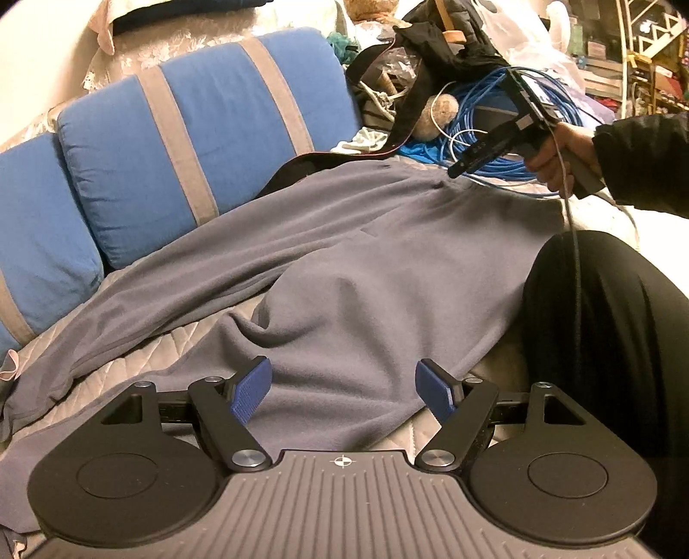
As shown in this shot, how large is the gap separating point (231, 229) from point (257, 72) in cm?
32.5

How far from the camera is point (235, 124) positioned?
490 mm

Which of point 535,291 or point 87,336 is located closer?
point 535,291

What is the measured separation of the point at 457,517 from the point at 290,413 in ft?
0.65

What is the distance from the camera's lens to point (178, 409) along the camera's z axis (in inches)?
3.30

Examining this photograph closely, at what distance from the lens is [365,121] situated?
25.55 inches

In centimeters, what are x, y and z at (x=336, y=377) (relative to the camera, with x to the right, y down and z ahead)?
(-0.4, 6.7, 24.3)

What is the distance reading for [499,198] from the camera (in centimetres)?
41.5

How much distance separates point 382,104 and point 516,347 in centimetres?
57.2

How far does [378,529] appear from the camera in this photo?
44mm

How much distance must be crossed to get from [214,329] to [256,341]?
46 millimetres

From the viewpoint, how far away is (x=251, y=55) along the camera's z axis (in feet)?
1.57

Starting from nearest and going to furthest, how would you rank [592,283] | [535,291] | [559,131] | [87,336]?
[592,283]
[535,291]
[559,131]
[87,336]

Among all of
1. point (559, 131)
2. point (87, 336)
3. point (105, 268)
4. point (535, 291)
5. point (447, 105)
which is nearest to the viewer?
point (535, 291)

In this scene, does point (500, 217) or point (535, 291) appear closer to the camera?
point (535, 291)

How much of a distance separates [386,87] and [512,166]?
33.0 centimetres

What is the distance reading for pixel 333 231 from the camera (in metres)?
0.42

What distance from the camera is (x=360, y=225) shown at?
429 millimetres

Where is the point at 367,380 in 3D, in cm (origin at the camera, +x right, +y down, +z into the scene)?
(1.9, 6.9, 24.0)

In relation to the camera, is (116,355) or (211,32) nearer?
(116,355)

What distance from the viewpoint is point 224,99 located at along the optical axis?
468 millimetres

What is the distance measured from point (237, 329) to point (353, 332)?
0.10m

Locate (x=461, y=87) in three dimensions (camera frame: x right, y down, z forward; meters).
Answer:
(0.259, -0.443, 0.569)
